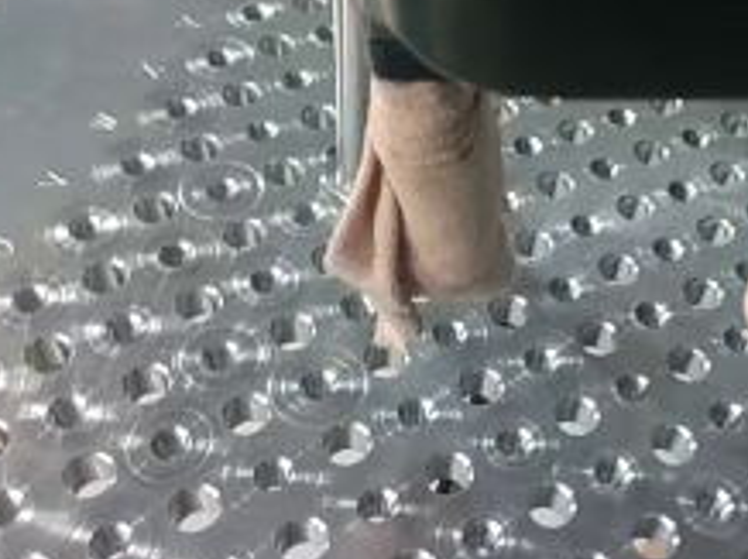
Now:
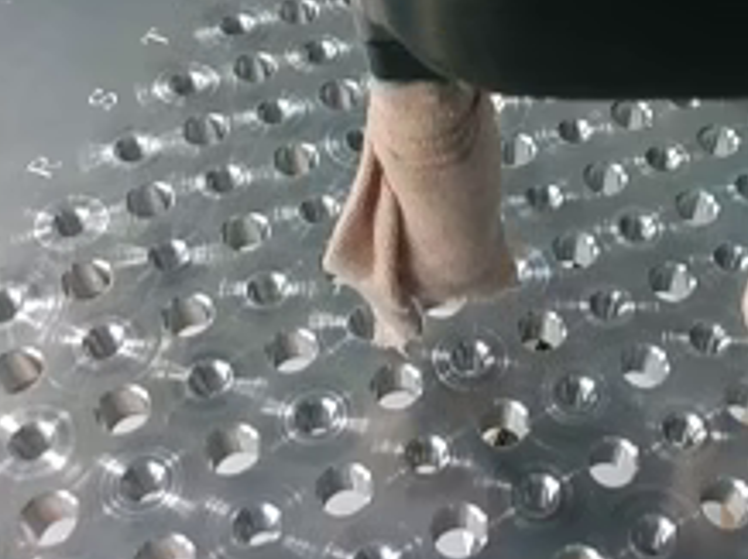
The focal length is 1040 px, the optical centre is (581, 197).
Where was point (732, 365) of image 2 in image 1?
out of view
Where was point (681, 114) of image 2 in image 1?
[536, 384]
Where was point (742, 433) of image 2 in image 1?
out of view
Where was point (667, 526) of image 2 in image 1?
out of view
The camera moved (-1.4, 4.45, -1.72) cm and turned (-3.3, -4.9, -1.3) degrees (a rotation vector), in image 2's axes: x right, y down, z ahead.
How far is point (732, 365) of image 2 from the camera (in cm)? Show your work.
In image 1: out of view, so can't triangulate
Depth ~ 19.3 cm
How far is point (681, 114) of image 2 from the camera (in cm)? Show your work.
In image 1: (536, 384)
Lens distortion: small
Corrected for the turn = (536, 384) rotated by (3.3, 4.9, 1.3) degrees = (621, 323)
Shift in y = 323 - 114 = 209 px
Pixels from centre = 323 - 197 = 126 px
Depth = (focal length * move down - pixels from centre * move ahead) / shift = (1040 * 4.45 - 126 * (-1.72)) / 209 = (4628 - (-216.72)) / 209 = 4844.72 / 209 = 23.2 cm
